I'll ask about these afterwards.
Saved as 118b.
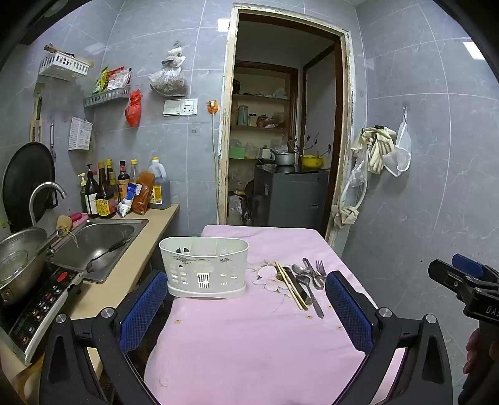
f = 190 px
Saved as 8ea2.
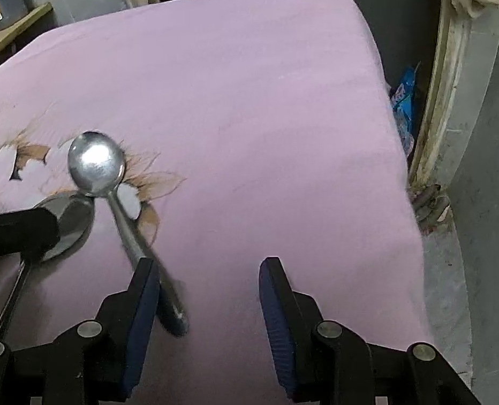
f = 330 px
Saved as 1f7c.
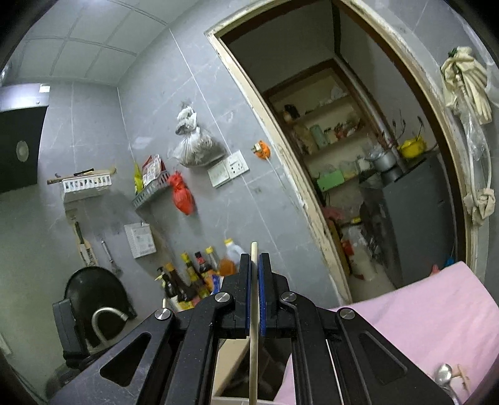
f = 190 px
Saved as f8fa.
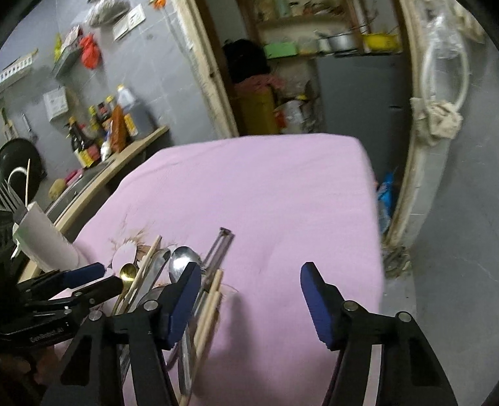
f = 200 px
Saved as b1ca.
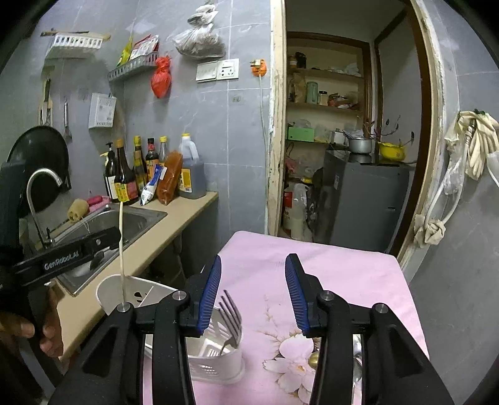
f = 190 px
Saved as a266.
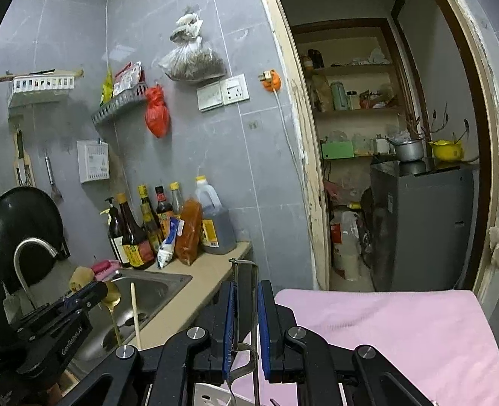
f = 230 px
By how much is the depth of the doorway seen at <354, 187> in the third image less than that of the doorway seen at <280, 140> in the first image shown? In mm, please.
485
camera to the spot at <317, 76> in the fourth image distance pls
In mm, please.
758
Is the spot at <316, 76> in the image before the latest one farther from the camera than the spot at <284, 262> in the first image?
yes
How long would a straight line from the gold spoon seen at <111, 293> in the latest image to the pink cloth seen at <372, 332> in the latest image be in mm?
388
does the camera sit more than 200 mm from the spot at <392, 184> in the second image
no
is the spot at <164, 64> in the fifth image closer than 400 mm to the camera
no
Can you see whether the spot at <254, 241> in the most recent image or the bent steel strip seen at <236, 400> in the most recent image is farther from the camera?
spot at <254, 241> in the most recent image
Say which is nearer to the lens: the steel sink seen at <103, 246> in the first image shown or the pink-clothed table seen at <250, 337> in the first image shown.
pink-clothed table
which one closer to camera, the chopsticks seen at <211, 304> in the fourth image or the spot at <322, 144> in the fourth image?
chopsticks seen at <211, 304> in the fourth image
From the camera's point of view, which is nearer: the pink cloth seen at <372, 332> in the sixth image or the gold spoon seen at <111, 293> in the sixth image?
gold spoon
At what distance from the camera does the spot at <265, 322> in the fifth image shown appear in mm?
276
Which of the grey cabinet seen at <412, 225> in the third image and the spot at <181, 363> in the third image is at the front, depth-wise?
spot at <181, 363> in the third image
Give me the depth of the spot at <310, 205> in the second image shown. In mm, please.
145
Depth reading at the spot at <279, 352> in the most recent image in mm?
68
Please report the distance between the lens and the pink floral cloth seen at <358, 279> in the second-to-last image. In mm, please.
354
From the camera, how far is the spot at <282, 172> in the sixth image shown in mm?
686
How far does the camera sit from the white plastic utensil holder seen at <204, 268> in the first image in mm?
362
